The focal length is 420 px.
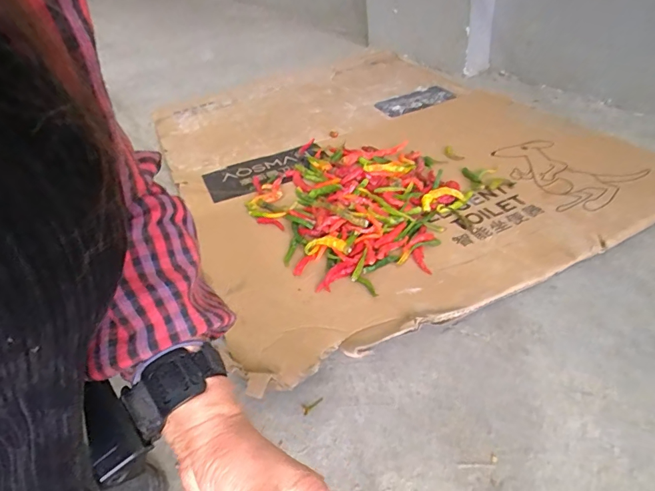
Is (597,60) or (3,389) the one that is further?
(597,60)

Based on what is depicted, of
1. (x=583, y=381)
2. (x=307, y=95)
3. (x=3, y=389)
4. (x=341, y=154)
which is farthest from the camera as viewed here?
(x=307, y=95)

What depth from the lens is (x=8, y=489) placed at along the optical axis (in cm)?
23.8

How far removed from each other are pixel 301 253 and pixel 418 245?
170 millimetres

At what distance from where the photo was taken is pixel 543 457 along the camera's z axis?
394 millimetres

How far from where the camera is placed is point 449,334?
514 millimetres

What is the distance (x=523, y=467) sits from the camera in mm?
390

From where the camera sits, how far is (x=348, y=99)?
1.09 meters

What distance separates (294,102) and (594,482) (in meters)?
1.01

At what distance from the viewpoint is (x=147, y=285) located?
297mm

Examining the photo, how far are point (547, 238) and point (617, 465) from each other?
30.5 centimetres

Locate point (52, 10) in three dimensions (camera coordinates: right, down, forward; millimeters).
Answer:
(-107, -91, 165)

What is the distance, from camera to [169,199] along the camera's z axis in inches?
12.92

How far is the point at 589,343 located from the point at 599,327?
0.099 ft

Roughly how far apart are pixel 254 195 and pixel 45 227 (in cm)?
62.4

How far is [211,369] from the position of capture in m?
0.29

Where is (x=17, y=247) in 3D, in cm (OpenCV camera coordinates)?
(-9.1, 0.0, 12.5)

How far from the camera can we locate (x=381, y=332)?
0.49 meters

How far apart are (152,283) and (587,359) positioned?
17.62 inches

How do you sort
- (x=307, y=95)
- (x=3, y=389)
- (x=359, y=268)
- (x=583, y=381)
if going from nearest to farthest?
(x=3, y=389) → (x=583, y=381) → (x=359, y=268) → (x=307, y=95)

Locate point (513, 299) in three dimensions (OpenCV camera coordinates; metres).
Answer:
(0.236, 0.069, 0.539)

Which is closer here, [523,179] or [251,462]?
[251,462]
